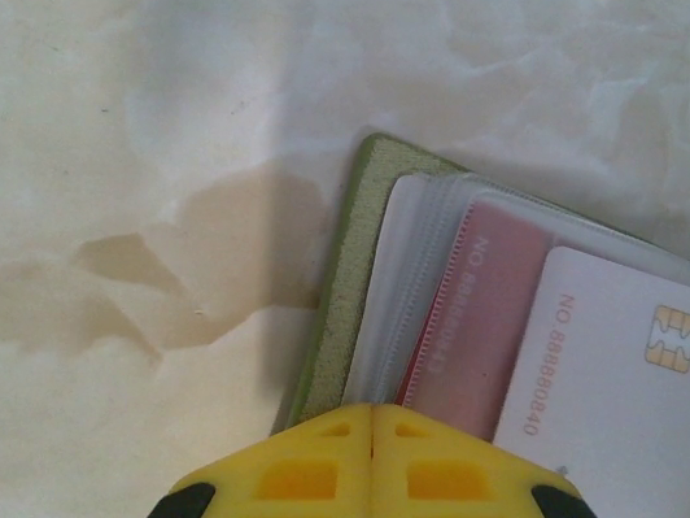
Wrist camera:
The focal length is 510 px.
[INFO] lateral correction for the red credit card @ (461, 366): right
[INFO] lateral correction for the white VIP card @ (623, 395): right
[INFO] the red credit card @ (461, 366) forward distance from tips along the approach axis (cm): 0.7
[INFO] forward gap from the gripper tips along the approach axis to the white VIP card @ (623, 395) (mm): 7
